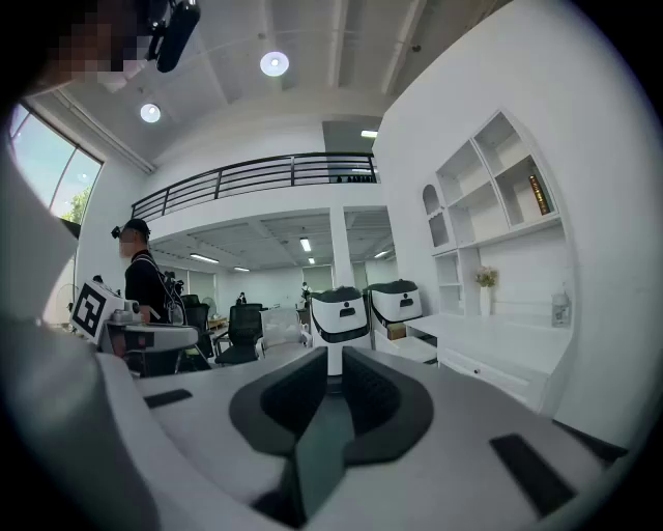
- How far apart are pixel (222,324) and pixel (279,281) in real space, point to point, in feet? Round it. Say it as you would aloud.
- ten feet
- Is pixel (406,175) farther from the camera than pixel (279,281), or is it the other way around?
- pixel (279,281)
- Quick one: pixel (222,324) or pixel (231,193), which is farther out from the camera?
- pixel (222,324)
- Range to pixel (195,271), in feet? Round it. Say it as you would aloud.
- seventeen feet
